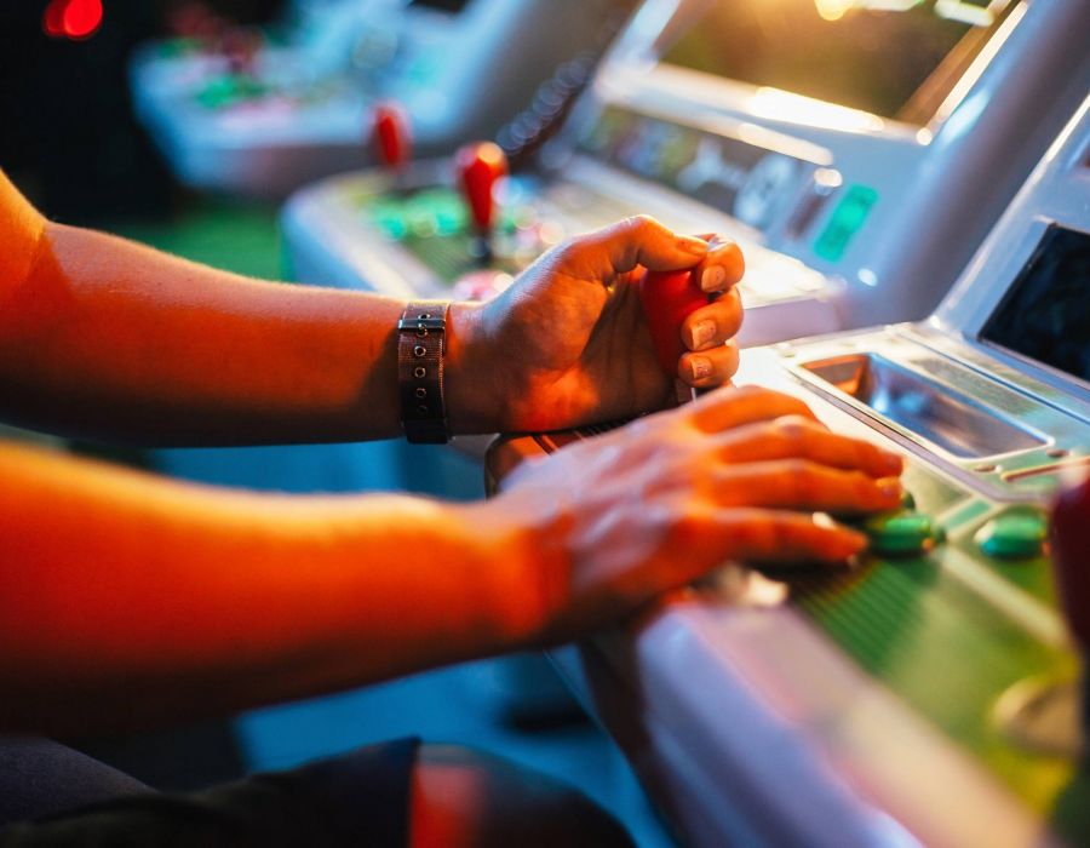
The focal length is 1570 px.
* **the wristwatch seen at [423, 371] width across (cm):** 1.9
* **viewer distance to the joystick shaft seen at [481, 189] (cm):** 83.5
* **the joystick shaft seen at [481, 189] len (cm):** 6.5
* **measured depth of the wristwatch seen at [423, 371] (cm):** 65.3
